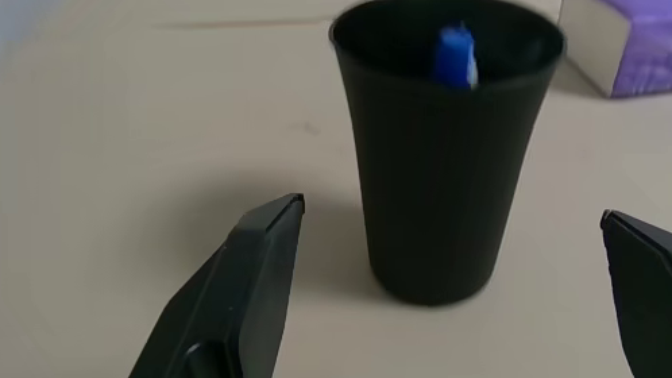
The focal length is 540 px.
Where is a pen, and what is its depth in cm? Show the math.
Location: (456, 57)
Edges: (435, 55), (474, 55)
Span in pixels = 474 − 435 = 39 px
Physical span ≈ 1.6 cm
Distance = focal length × physical span / span in pixels = 540 × 1.6 / 39 = 22.2 cm
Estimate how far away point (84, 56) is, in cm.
45.9
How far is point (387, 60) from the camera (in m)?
0.23
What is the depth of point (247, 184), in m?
0.33
